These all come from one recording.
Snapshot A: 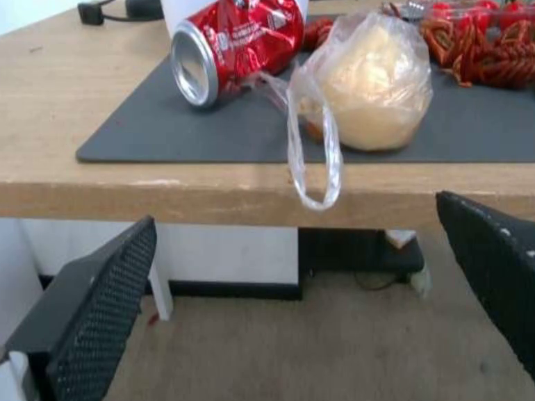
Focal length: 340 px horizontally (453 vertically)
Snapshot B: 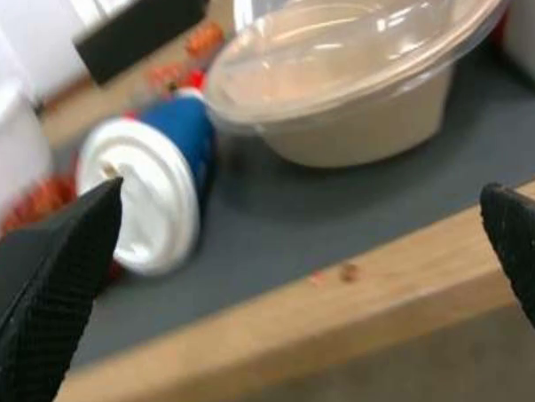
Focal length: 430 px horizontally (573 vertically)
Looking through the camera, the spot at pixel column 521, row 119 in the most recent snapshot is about 25.0cm away.
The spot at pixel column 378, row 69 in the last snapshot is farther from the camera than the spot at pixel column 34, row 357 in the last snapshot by 16.1cm.
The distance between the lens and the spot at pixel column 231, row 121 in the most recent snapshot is 27.8cm.
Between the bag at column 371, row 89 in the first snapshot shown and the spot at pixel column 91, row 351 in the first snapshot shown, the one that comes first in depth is the spot at pixel column 91, row 351 in the first snapshot shown.
